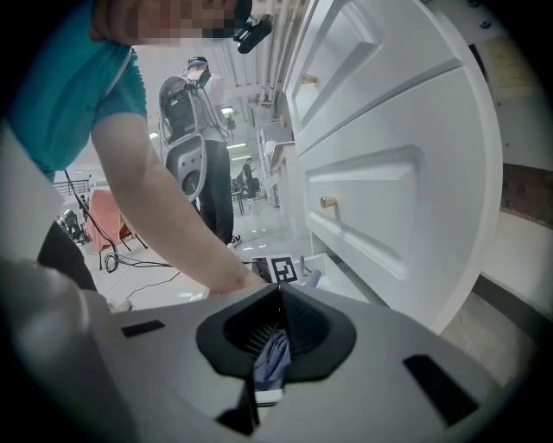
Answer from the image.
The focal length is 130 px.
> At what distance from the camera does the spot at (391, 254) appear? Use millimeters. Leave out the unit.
121
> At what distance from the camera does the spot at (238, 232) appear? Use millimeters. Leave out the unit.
1514
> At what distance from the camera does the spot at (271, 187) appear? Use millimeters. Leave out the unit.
1822
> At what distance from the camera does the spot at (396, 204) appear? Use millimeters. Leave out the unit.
103
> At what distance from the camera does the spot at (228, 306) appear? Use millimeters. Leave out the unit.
68
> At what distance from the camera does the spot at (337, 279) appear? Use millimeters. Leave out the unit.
362
